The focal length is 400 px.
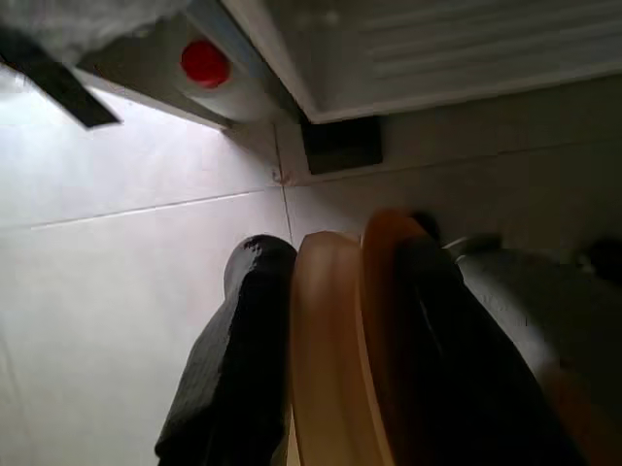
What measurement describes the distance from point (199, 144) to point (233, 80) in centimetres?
29.4

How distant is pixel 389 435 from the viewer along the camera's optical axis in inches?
2.49

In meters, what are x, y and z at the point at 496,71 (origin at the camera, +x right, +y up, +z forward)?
(0.198, 0.175, 0.428)

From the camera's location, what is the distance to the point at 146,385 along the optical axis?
2.376 ft

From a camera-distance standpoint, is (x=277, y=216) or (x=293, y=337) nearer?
(x=293, y=337)

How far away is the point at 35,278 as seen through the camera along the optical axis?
0.723m

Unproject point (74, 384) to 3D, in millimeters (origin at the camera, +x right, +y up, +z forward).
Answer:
(-455, -291, 740)

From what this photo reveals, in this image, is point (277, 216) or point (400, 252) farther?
point (277, 216)

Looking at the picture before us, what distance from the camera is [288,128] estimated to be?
63.2 centimetres

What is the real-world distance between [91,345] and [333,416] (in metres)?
0.798

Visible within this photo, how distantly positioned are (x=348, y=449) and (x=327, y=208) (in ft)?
1.893

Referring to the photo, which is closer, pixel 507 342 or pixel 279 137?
pixel 507 342

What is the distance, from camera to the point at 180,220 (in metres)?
0.679

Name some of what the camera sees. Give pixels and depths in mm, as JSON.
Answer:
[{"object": "tiled floor", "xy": [127, 252], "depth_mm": 698}]

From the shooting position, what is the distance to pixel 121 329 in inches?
28.20

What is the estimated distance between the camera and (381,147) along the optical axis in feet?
1.983

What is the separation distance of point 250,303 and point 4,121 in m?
0.846

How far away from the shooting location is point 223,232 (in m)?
0.672
